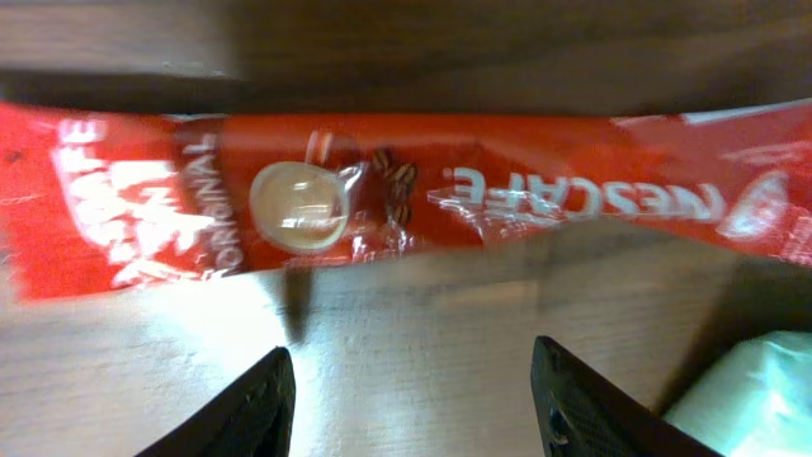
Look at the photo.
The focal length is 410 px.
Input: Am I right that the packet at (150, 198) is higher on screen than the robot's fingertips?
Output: yes
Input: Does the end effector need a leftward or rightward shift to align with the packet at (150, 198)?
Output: left
